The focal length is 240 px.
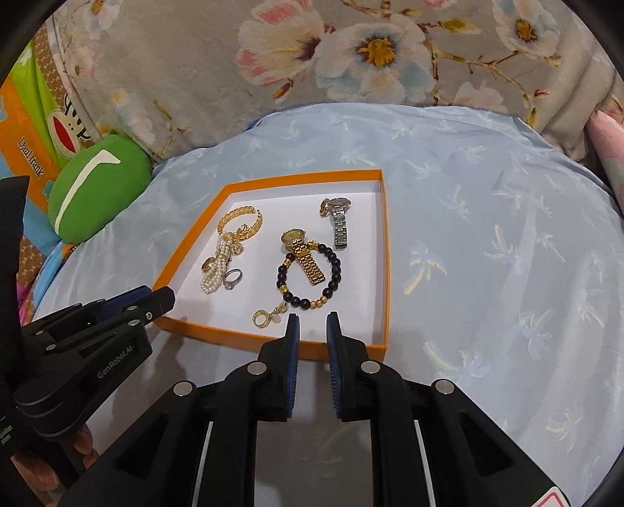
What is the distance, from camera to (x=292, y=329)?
0.106 metres

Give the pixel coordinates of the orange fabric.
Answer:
(23,132)

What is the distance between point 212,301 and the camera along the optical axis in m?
0.209

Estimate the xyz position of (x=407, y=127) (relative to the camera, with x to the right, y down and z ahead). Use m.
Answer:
(0.150, -0.215, 0.321)

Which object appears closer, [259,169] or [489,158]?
[489,158]

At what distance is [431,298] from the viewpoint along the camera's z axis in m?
0.170

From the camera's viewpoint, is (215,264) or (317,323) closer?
(317,323)

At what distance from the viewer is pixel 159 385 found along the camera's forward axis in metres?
0.154

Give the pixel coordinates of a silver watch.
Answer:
(338,225)

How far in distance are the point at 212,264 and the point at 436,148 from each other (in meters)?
0.333

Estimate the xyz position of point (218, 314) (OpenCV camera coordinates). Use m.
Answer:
(-0.084, 0.046, 0.197)

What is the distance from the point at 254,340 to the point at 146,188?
53.4cm

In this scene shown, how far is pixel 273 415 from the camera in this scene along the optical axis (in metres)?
0.065

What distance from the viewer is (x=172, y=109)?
1.301ft

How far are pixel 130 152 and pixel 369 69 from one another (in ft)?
1.991

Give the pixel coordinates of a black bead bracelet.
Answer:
(335,268)

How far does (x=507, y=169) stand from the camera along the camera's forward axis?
0.766 ft

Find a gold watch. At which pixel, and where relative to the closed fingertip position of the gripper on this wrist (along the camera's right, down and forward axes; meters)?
[305, 253], offset (-0.008, -0.045, 0.086)

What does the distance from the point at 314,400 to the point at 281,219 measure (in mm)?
196

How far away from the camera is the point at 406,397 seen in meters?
0.061

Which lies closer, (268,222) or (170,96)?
(268,222)
